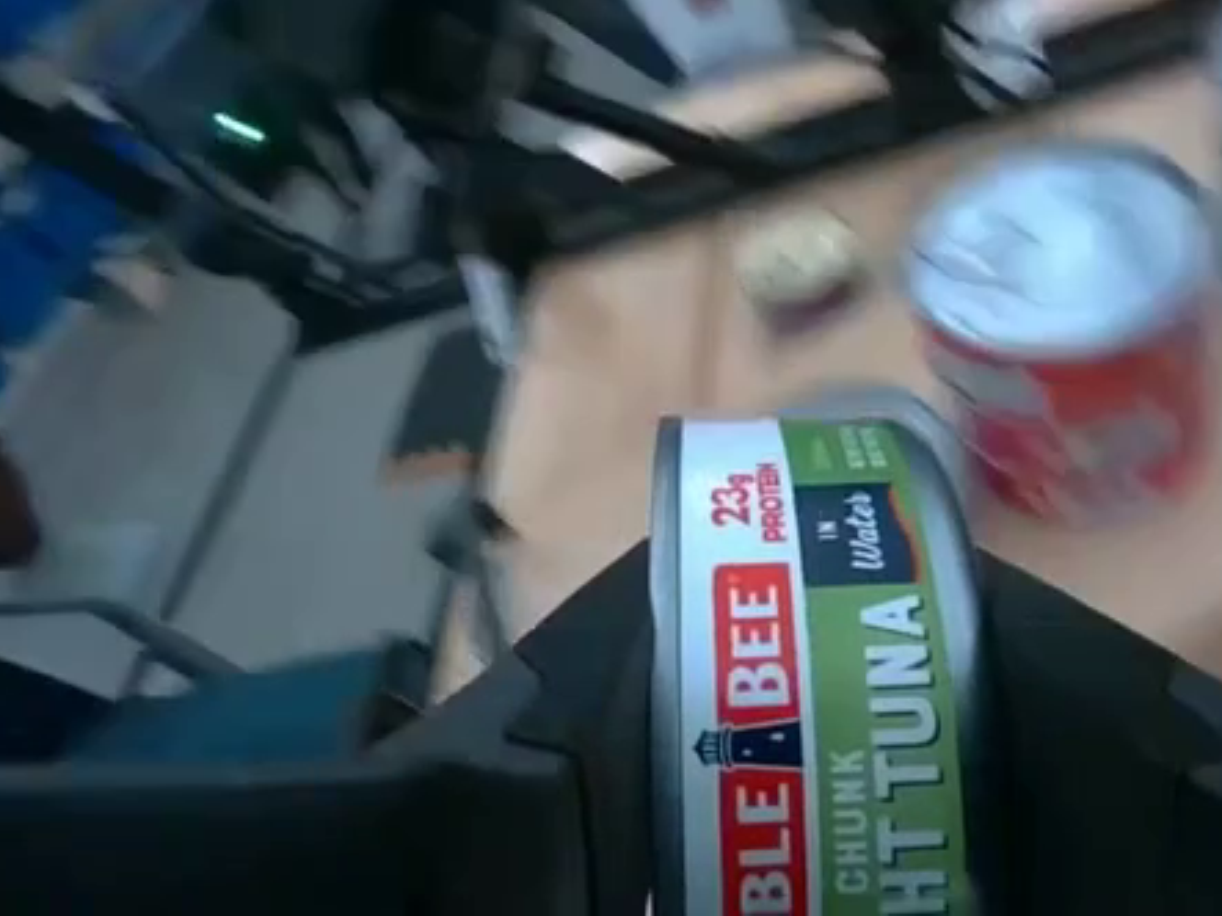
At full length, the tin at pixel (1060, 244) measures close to 5in.
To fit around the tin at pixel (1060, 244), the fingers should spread 3in.
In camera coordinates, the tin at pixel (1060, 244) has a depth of 10in.
